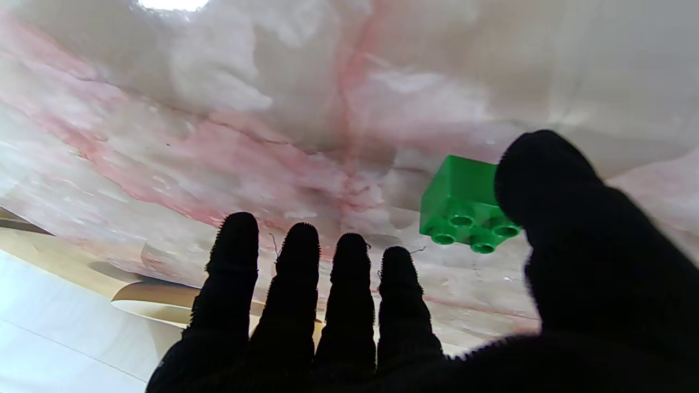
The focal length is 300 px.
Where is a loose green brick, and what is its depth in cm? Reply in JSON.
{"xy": [464, 204], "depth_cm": 10.5}
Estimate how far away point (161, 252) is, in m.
0.33
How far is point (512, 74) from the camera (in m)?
0.08
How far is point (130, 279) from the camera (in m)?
0.48
